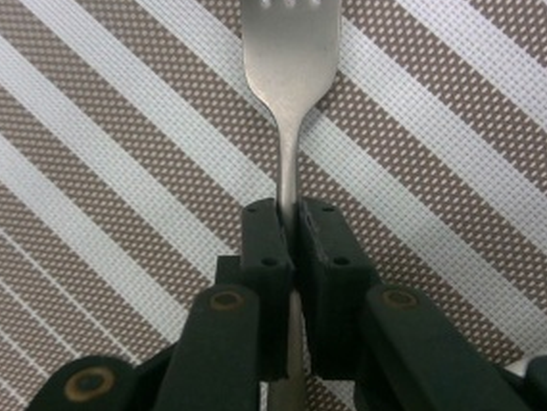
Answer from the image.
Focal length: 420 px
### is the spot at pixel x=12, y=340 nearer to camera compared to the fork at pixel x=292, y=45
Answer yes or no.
no

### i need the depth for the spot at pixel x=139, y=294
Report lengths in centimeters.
approximately 12.6 cm

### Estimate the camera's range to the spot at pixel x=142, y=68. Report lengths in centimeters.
approximately 12.1 cm

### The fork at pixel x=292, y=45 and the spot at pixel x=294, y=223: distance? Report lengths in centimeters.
approximately 4.1 cm

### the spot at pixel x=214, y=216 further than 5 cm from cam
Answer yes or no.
yes

